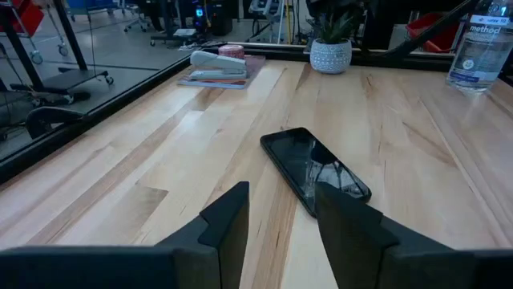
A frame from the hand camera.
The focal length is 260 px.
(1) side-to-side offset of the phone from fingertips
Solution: 4.9 cm to the right
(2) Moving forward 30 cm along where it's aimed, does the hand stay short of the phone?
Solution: no
